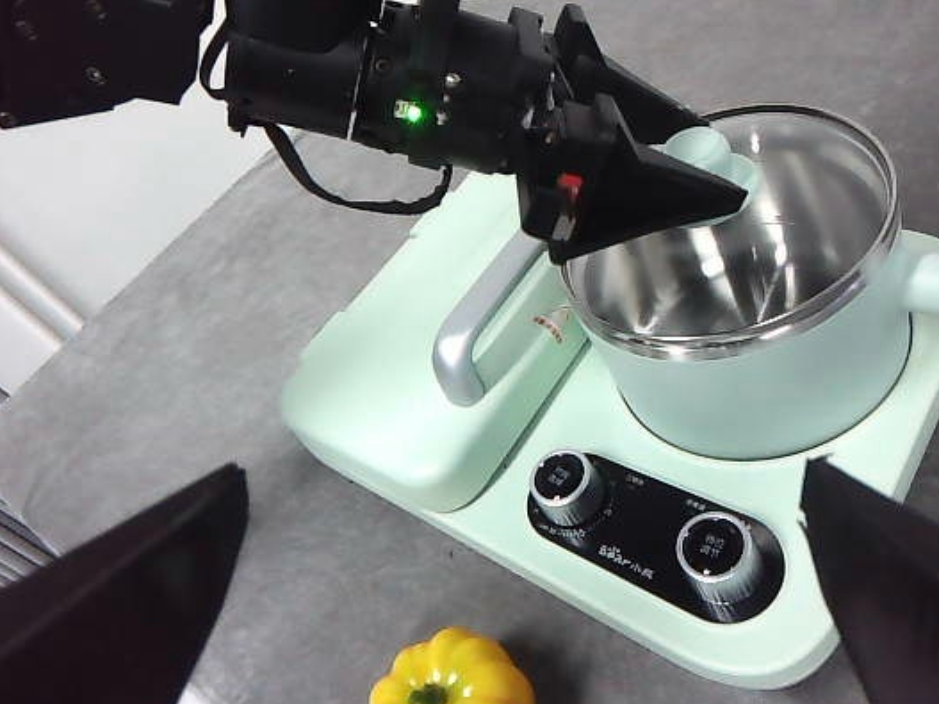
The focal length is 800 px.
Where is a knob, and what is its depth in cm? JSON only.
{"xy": [567, 489], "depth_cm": 39.4}
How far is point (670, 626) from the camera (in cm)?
35.0
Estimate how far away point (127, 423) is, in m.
0.716
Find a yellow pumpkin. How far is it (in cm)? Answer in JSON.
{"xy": [457, 679], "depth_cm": 37.6}
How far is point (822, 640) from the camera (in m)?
0.326
